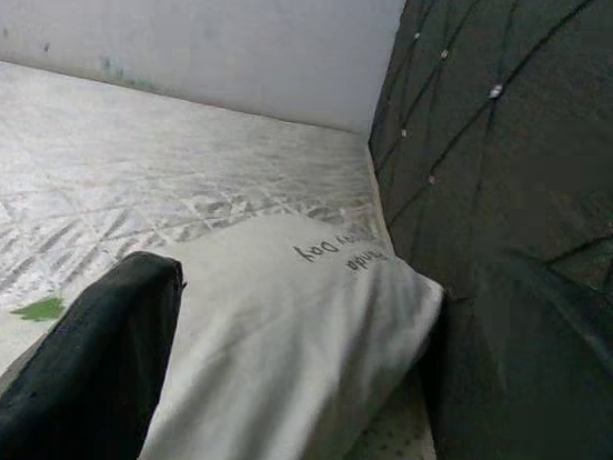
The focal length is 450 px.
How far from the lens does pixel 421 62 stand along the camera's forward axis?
90.4cm

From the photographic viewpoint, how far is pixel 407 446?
486 mm

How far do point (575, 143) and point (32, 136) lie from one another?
1017 mm

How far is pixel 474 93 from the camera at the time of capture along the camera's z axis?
599 mm

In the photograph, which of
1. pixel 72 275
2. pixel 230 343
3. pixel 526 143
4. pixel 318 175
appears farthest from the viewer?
pixel 318 175

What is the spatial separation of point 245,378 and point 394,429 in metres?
0.24

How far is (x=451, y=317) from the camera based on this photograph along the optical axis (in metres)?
0.53

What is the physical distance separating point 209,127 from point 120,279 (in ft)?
3.89

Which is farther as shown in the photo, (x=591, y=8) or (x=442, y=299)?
(x=442, y=299)

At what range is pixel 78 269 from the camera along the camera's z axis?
649 mm

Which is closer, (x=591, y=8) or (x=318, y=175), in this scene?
(x=591, y=8)

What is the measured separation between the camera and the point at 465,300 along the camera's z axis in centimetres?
50.3

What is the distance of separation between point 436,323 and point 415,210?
26.7 cm

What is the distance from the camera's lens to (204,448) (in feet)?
0.96

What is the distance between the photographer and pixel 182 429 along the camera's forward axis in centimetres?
29.7

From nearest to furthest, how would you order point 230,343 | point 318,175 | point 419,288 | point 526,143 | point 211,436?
point 211,436 < point 230,343 < point 526,143 < point 419,288 < point 318,175

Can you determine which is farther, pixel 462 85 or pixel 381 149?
pixel 381 149

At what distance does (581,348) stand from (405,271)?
19.37 inches

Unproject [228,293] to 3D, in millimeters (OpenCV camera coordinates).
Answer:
(-72, 58, 413)

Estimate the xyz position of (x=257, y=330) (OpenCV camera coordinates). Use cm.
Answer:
(-4.2, 8.5, 38.2)

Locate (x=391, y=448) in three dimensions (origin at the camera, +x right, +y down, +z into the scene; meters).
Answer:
(0.089, 0.231, 0.479)

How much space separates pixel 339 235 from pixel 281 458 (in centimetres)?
29.7

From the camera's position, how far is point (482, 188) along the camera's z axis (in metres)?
0.52
